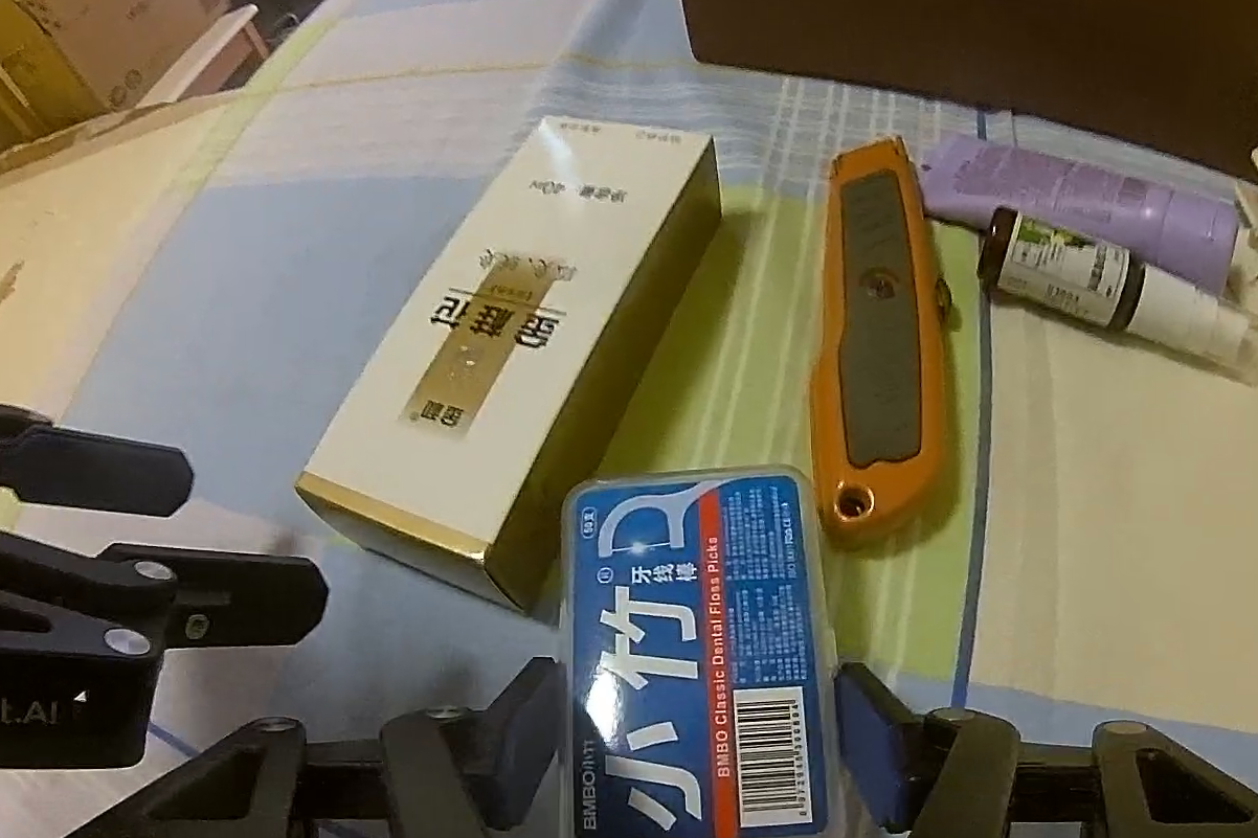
**Which side border of the image, left or right, has more space between it and the small spray bottle at pixel (1119, 285)?
[A] right
[B] left**
[B]

**Say the small spray bottle at pixel (1119, 285) is blown rightward. Does it drift toward the middle or the edge of the image?
[A] the edge
[B] the middle**
[A]

**If this photo were rotated 180 degrees, would the purple tube end up right of centre?
[A] yes
[B] no**
[B]

**If a grasp were aimed at the exact centre of this view, on which side of the purple tube would the gripper close, right or left?
[A] right
[B] left**
[B]

